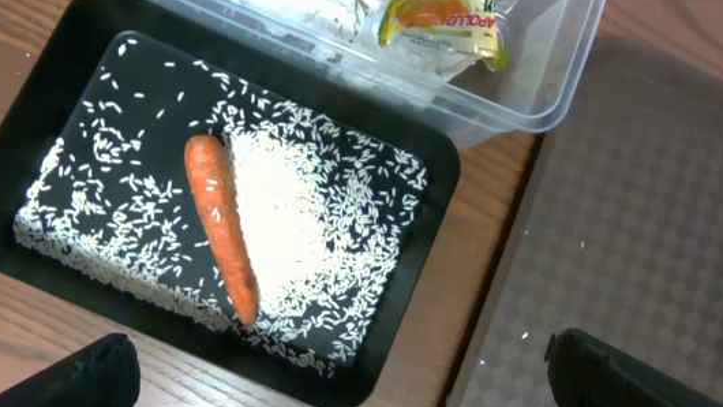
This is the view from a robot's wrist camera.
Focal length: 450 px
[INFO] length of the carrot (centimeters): 12.8
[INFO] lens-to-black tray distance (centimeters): 29.8
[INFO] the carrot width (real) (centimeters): 2.2
